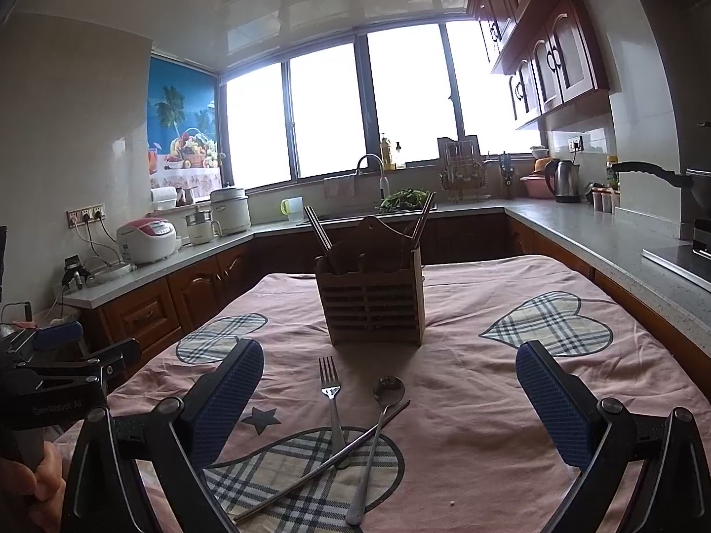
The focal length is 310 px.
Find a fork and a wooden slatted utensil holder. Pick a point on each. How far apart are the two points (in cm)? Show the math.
Fork: at (330, 383), depth ≈ 35.4 cm
Wooden slatted utensil holder: at (366, 305), depth ≈ 43.0 cm
Gap in the image plane ≈ 9.8 cm
Depth gap = 43.0 - 35.4 = 7.6 cm
Distance = √(gap in the image plane² + depth gap²) = √(9.8² + 7.6²) = 12.4 cm
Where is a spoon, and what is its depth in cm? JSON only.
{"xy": [390, 389], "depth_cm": 30.8}
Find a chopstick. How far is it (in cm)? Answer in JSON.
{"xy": [366, 436], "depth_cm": 25.8}
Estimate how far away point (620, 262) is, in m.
0.463
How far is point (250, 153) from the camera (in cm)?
238.0
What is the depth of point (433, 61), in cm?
200.3
